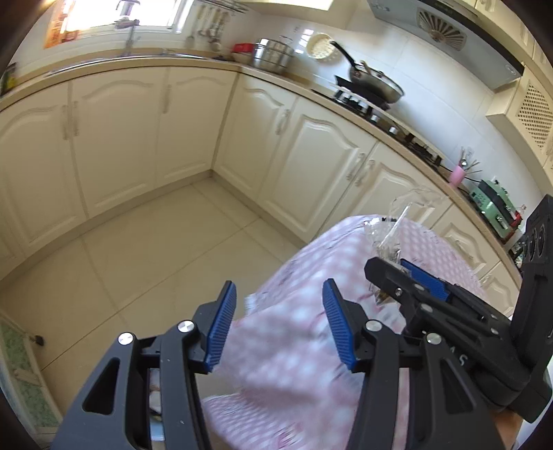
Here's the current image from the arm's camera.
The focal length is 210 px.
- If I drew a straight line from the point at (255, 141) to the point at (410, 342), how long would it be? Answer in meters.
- 1.157 meters.
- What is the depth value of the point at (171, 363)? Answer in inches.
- 2.1 inches.
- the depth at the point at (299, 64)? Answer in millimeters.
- 1200 millimeters.
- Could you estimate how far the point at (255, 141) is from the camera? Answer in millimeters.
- 1080 millimeters.
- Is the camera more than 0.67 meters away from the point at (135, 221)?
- Yes.
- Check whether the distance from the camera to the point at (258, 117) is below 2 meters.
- Yes.
